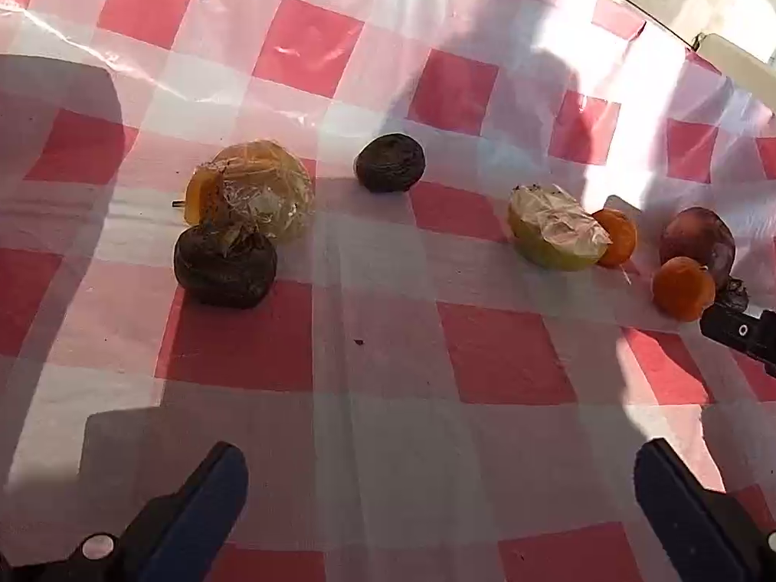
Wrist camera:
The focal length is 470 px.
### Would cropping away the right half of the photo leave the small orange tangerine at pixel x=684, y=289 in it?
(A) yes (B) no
B

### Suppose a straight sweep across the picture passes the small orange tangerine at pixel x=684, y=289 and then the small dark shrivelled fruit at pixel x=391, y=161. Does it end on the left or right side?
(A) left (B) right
A

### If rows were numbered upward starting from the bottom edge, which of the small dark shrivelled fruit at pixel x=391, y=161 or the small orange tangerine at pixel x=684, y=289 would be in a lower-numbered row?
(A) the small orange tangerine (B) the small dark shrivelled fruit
A

